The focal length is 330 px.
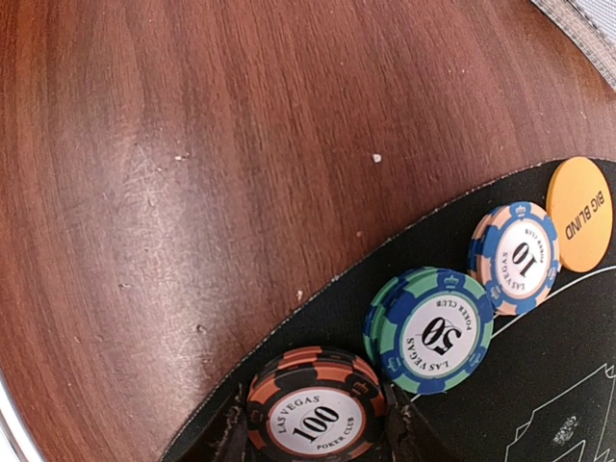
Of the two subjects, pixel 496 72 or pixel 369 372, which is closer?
pixel 369 372

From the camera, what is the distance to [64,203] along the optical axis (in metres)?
0.086

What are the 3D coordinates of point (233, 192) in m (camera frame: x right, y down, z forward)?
(-0.023, -0.011, 0.094)

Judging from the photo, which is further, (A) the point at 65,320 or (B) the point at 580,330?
(B) the point at 580,330

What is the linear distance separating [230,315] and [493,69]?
0.429ft

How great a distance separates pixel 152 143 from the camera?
0.296 feet

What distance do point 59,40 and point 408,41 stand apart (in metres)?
0.132

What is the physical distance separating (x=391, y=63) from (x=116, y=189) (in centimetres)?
9.9

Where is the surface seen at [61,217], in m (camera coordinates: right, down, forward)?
(-0.084, -0.004, 0.086)

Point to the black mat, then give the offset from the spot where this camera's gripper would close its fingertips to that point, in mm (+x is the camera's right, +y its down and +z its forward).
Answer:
(500,414), offset (76, 22, 12)

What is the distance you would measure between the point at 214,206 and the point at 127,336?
0.169 feet

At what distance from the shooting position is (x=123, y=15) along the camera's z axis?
8.7cm

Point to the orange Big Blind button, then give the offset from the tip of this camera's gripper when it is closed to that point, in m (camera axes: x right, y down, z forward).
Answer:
(581, 214), offset (0.110, -0.061, 0.011)

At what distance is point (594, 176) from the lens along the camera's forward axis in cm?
10.5

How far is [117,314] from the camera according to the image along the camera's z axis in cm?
8.9

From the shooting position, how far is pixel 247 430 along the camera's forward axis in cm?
7.9

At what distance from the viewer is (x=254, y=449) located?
0.281ft

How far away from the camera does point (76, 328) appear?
0.087 m
